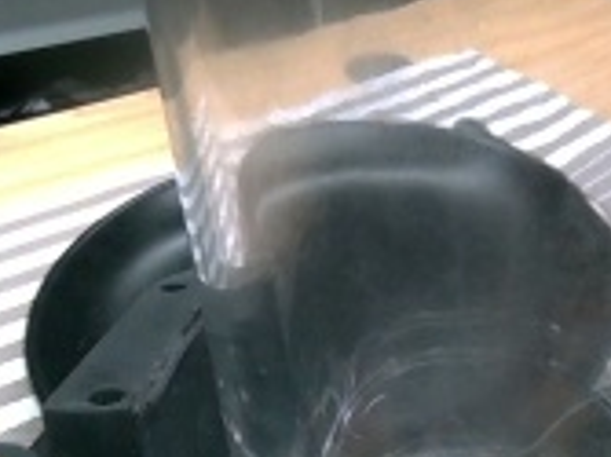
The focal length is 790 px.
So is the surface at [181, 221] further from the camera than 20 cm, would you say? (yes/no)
yes
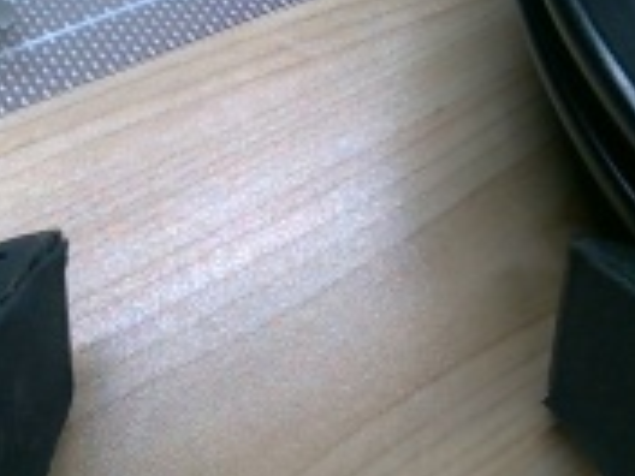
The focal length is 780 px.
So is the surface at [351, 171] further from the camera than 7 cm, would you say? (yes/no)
yes
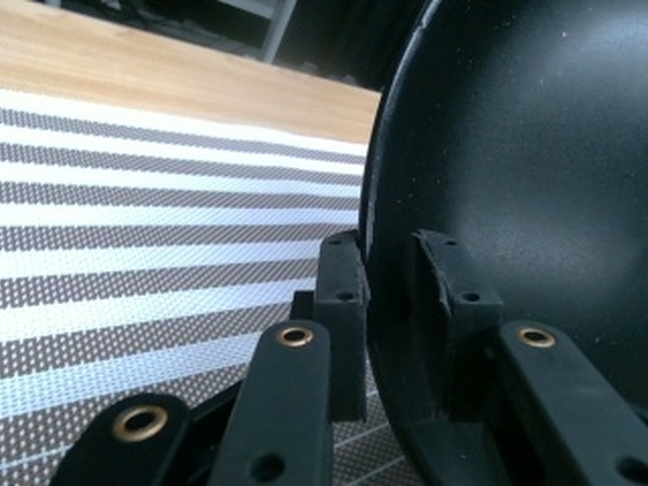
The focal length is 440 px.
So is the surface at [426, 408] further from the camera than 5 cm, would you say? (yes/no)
yes
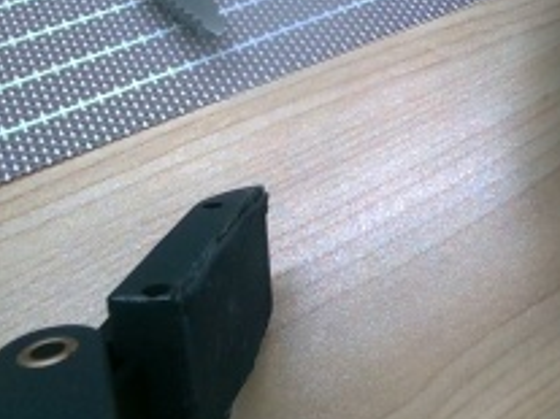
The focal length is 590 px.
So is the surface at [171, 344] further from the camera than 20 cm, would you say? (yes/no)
no
